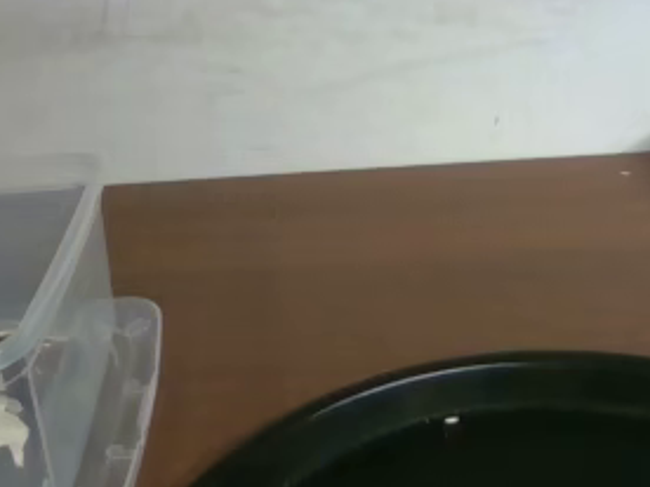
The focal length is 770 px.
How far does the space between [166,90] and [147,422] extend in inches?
12.27

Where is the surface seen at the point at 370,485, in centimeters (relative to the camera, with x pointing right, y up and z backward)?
(1.9, -10.3, -32.1)

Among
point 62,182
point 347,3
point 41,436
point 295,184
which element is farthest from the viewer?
point 295,184

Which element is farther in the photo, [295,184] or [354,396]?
[295,184]

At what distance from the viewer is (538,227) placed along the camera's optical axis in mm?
528

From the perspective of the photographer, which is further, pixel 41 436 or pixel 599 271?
pixel 599 271

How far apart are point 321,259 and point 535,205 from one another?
16.5cm

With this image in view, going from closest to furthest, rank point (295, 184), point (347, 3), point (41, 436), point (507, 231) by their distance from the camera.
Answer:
point (41, 436) < point (507, 231) < point (347, 3) < point (295, 184)

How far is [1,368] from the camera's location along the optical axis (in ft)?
0.805

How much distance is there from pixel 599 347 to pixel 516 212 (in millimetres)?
159

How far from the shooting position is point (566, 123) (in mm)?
614

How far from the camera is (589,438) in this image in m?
0.341

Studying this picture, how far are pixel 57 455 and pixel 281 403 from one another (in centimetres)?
11.0

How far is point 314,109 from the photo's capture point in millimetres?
601

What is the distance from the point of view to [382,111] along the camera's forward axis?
604mm

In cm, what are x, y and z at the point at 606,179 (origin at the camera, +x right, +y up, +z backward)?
(21.0, 4.7, -58.7)

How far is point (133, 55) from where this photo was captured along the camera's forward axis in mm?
576

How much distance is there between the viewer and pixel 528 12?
0.574m

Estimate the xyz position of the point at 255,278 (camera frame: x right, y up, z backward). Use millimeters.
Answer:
(-45, -23, -484)

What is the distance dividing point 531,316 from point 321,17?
274mm

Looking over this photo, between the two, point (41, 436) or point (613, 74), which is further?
point (613, 74)

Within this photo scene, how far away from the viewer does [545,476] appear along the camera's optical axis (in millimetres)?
322

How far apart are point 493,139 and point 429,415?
0.320m
